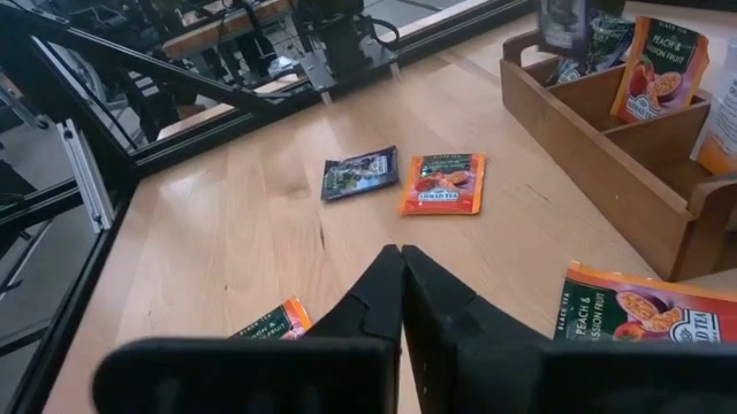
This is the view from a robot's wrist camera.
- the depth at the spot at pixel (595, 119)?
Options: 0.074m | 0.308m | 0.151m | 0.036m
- 0.308m
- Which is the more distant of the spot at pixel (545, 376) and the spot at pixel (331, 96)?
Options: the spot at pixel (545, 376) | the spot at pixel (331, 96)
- the spot at pixel (331, 96)
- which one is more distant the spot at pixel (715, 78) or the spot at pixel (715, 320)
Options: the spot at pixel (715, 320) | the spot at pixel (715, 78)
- the spot at pixel (715, 78)
